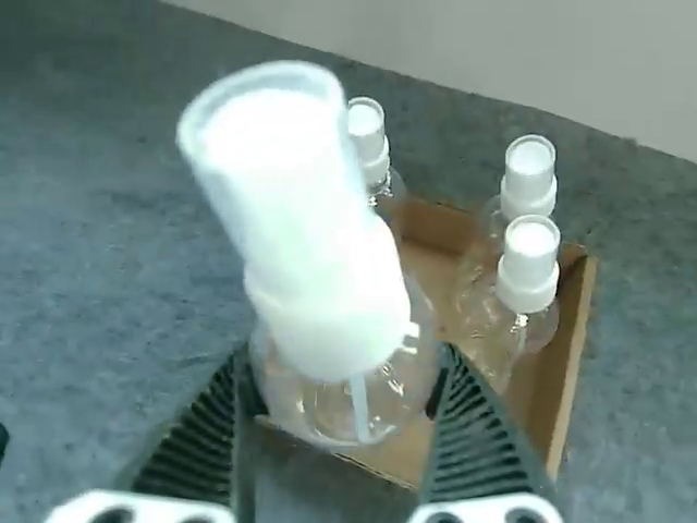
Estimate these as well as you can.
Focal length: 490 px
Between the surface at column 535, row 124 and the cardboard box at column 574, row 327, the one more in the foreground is the cardboard box at column 574, row 327.
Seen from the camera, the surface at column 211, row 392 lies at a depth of 9.7 centimetres.
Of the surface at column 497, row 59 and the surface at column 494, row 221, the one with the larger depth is the surface at column 497, row 59.
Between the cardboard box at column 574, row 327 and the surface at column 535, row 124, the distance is 19.2 centimetres.
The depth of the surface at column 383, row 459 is 26.3 centimetres.
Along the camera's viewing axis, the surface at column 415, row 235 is 32.9 centimetres out.
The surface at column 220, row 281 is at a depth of 32.0 centimetres.
